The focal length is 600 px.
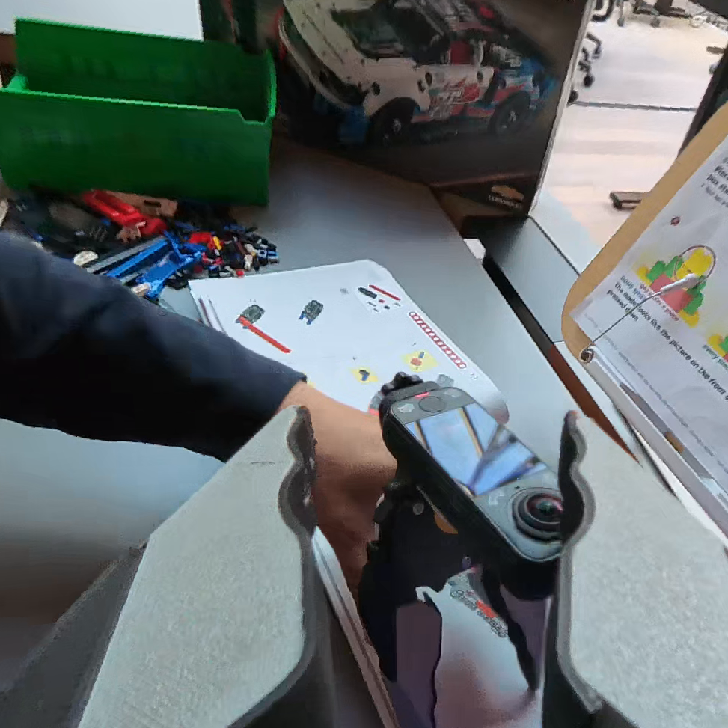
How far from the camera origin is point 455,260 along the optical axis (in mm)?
709

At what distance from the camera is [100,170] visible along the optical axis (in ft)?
2.366

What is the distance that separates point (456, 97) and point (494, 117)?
5.1cm

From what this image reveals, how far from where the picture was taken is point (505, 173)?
2.600 feet

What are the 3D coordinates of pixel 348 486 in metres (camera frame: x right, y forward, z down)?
(-0.007, 0.313, 0.066)

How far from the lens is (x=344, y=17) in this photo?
79.1 centimetres

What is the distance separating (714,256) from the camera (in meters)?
0.424

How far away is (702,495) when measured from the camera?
0.362m

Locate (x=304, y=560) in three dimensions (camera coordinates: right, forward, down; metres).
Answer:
(-0.009, 0.088, 0.030)

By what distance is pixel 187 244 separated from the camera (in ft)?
2.163

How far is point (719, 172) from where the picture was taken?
0.438 m

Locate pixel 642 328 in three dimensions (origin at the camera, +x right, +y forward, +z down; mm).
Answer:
(213, 449, -25)

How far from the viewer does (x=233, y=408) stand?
35.4 centimetres
